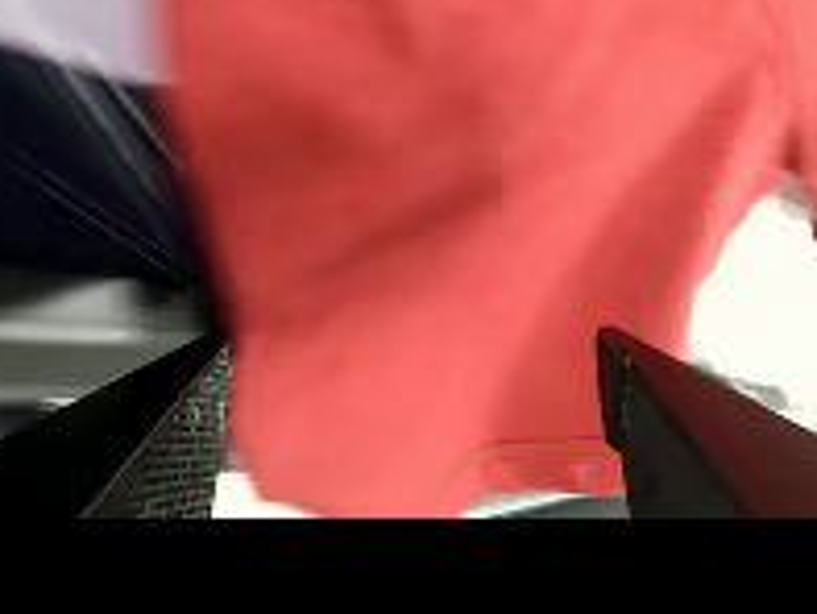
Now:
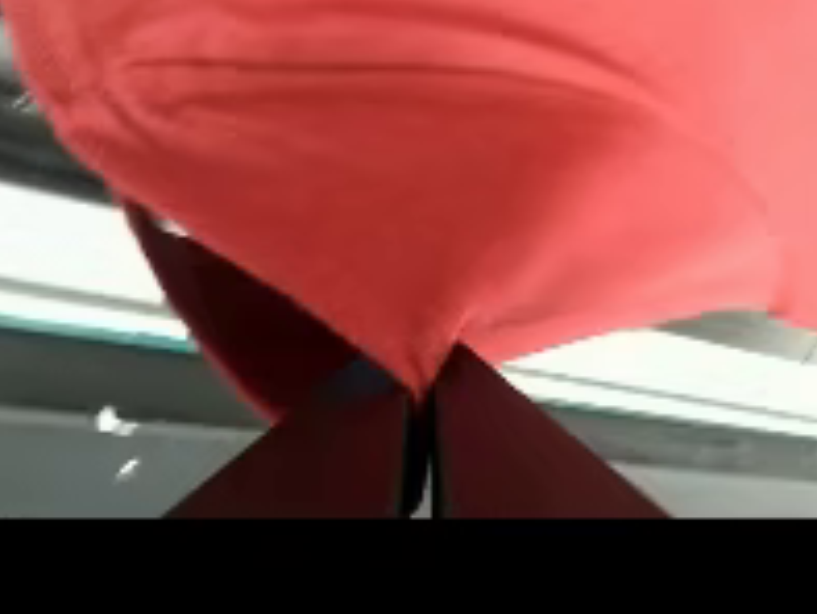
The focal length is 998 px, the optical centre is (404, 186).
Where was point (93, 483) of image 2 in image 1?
out of view
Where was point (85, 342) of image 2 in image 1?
out of view
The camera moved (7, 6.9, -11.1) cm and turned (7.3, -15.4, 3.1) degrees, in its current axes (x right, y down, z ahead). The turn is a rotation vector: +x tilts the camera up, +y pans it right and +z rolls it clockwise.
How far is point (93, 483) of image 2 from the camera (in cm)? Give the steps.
Match in image 1: out of view, so can't triangulate
Depth by eye ≈ 33.9 cm
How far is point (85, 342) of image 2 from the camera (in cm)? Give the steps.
Match in image 1: out of view, so can't triangulate
Depth by eye ≈ 30.8 cm
